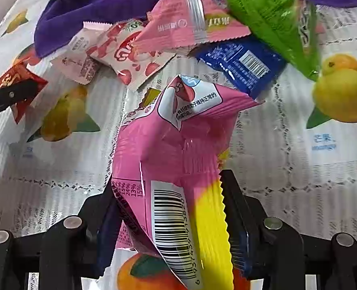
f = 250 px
From the pink-and-yellow snack bag seen at [172, 156], how far is pixel [210, 144]? I need it in m.
Looks like 0.02 meters.
Is pixel [232, 1] nearer the camera than the pink-and-yellow snack bag seen at [172, 156] is? Answer yes or no.
No
how much further back is pixel [240, 130] compared to pixel [116, 192]
I need it in m.
0.07 meters more distance.
I need to know which of pixel [210, 144] and pixel [76, 254] is farther from the camera.
That's pixel [210, 144].
Is pixel [84, 89] less than 0.12 meters away from where the picture was taken? Answer yes or no.
No
At what distance from the camera does pixel [116, 126] appear? I need it in m.
0.20 meters from the camera.
